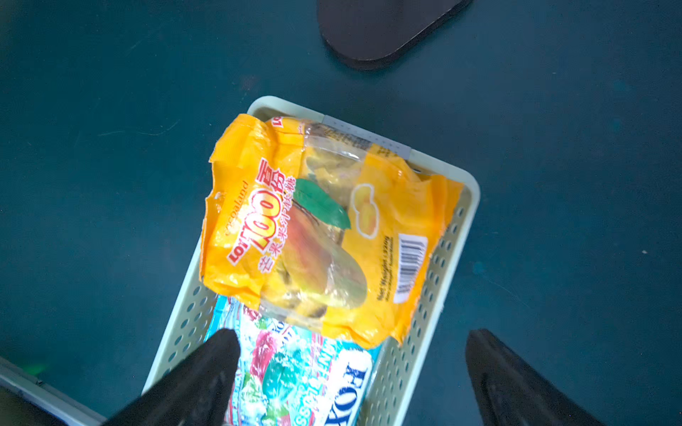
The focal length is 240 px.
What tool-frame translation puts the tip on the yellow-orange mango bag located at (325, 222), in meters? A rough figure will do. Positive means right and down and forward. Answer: [-0.02, -0.01, 0.08]
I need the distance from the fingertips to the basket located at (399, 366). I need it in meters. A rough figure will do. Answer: 0.16
